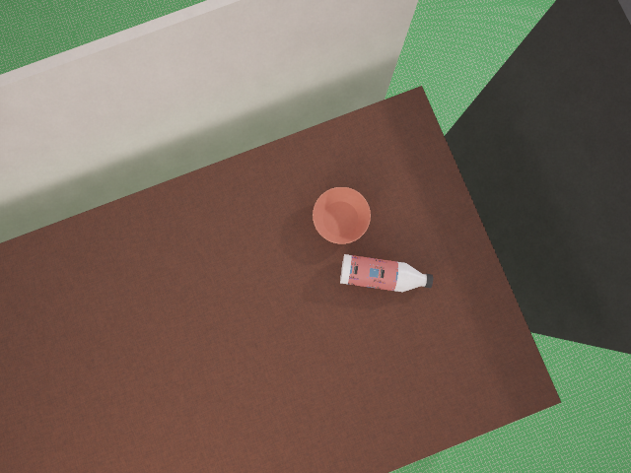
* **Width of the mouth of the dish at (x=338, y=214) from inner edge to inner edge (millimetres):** 122
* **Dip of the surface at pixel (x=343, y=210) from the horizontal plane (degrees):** 0
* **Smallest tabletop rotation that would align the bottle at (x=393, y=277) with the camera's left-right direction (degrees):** 8
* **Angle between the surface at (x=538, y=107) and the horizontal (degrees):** 90
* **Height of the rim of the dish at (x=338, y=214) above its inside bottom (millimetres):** 47
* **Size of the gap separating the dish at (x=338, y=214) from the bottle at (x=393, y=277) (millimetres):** 23
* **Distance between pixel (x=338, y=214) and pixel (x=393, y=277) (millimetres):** 192
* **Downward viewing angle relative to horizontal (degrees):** 83
